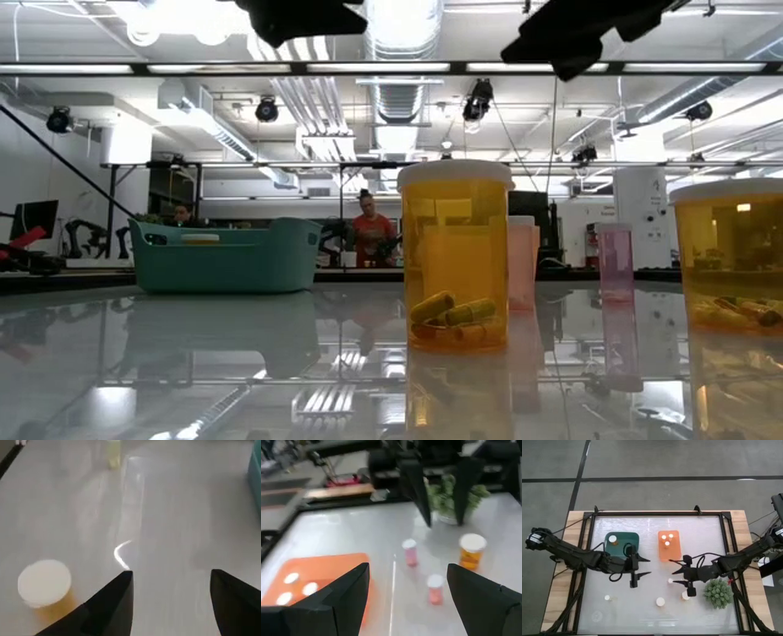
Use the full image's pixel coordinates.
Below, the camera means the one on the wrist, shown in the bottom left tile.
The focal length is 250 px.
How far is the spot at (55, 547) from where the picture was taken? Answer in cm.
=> 33.6 cm.
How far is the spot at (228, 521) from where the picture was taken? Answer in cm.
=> 37.3 cm.
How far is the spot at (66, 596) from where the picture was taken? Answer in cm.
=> 23.2 cm.
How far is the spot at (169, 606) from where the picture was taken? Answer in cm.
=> 28.2 cm.
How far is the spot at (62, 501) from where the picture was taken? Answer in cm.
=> 39.4 cm.
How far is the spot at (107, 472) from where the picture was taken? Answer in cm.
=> 44.5 cm.
